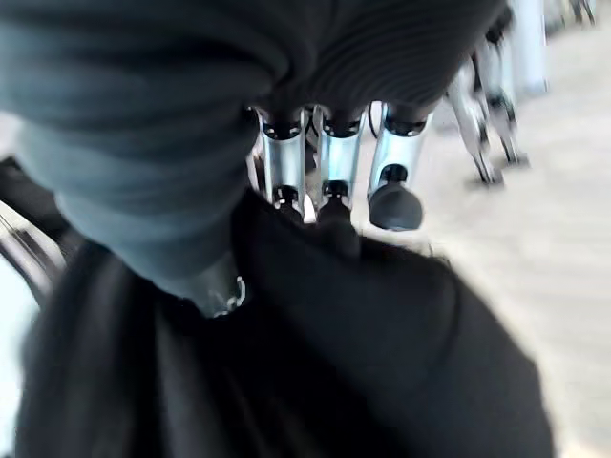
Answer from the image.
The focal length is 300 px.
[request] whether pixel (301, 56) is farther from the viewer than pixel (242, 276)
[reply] No
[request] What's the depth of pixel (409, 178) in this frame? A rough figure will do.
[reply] Somewhere near 13 centimeters.
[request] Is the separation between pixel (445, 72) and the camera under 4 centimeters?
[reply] No
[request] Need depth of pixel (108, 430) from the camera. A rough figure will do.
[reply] That's 8 centimeters.
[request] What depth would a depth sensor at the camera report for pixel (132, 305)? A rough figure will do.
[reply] It's 8 centimeters away.
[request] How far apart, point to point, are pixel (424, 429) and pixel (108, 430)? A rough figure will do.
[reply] About 8 centimeters.
